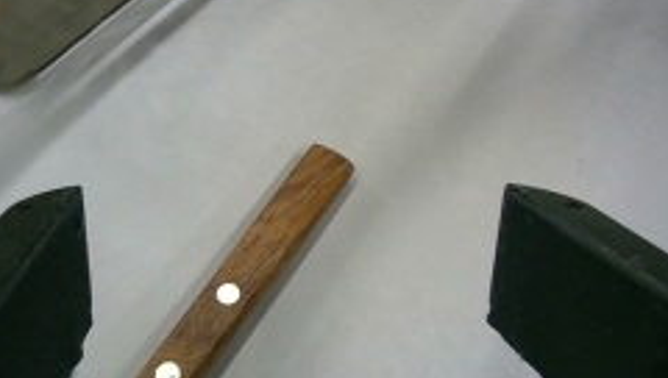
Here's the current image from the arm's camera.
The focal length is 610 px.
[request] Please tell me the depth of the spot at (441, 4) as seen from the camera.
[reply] 258 mm
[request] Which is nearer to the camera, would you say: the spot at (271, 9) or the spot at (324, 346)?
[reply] the spot at (324, 346)
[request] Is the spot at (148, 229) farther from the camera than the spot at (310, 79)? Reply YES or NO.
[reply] NO
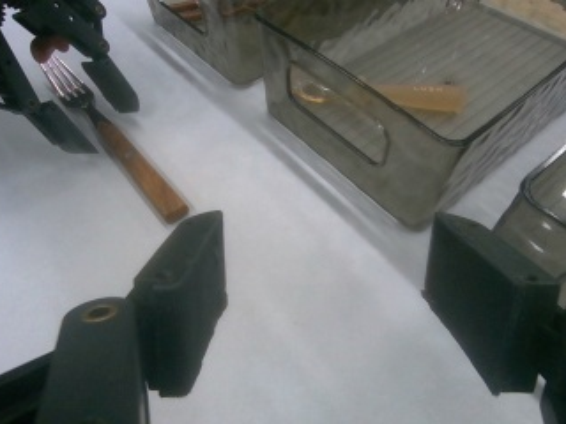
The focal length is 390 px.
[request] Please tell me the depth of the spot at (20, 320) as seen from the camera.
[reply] 210 mm
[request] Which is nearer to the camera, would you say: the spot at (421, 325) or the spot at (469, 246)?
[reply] the spot at (469, 246)
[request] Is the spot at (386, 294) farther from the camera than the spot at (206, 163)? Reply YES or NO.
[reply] NO
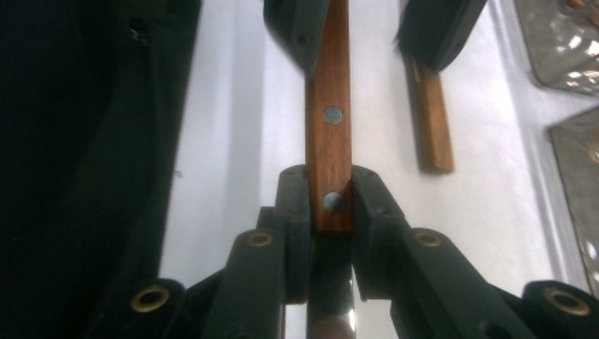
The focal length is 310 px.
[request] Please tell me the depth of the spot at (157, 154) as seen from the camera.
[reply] 150 mm
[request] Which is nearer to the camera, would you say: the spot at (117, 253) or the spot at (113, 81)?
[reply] the spot at (117, 253)
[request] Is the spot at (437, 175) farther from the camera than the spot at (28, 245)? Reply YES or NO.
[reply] YES
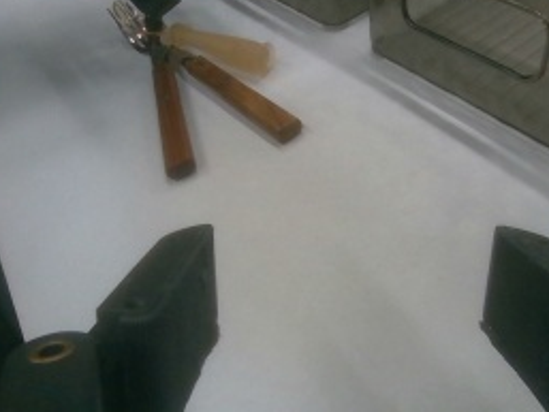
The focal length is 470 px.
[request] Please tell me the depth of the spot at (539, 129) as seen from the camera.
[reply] 209 mm
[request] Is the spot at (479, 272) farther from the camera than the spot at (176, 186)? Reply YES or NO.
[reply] NO
